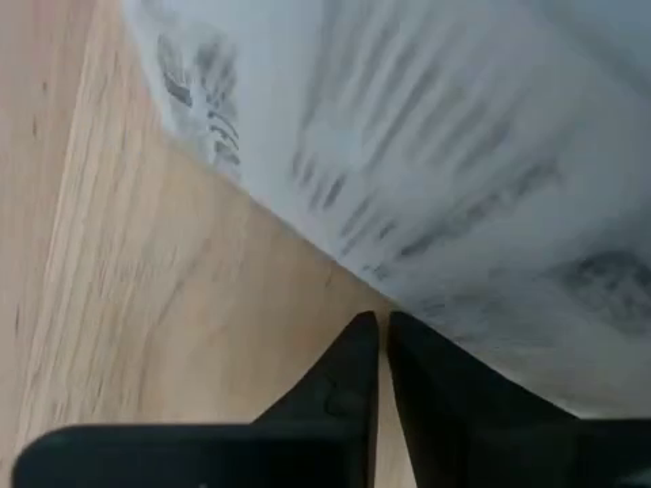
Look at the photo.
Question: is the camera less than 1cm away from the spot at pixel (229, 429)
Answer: no

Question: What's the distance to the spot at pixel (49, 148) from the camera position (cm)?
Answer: 10.2

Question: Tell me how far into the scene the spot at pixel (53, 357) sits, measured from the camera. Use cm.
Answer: 10.1

